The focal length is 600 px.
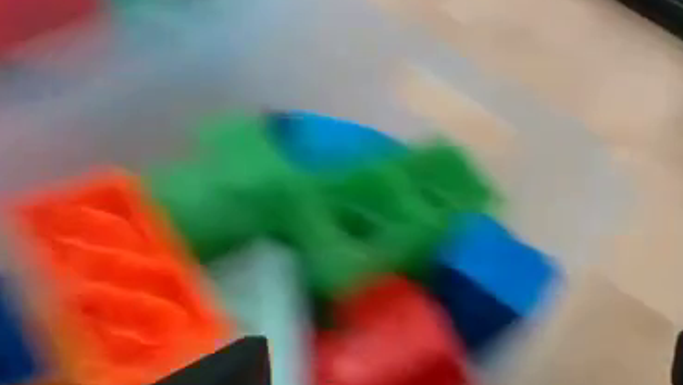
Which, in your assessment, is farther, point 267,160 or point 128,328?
point 267,160

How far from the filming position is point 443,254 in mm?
177

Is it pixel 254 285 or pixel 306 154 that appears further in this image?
pixel 306 154

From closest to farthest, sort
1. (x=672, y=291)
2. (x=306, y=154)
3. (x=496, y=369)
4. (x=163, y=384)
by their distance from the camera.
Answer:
(x=163, y=384)
(x=306, y=154)
(x=496, y=369)
(x=672, y=291)

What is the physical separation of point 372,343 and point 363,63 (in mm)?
207

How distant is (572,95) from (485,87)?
0.061 m

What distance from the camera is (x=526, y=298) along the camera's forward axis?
17.3 cm

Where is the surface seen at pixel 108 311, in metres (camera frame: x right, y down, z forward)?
(-0.058, 0.030, 0.156)

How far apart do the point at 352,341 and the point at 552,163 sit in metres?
0.193

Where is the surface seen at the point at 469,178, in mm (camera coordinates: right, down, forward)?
(44, -5, 201)

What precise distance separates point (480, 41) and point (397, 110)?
0.101m

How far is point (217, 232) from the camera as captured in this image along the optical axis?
184 mm

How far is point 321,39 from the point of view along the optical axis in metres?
0.349

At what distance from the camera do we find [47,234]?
0.168 meters

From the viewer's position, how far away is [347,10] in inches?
14.77

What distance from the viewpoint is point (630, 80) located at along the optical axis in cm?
39.3

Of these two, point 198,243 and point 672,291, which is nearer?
point 198,243

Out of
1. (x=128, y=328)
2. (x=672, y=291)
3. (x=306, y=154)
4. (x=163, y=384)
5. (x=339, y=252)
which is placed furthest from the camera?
(x=672, y=291)

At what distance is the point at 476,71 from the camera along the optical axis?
36.1 centimetres

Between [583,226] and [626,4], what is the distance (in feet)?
0.865

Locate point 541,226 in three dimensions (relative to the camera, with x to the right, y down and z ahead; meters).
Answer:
(0.098, 0.017, 0.284)

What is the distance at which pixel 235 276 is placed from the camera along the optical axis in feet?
0.592

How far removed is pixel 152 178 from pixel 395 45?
211 mm
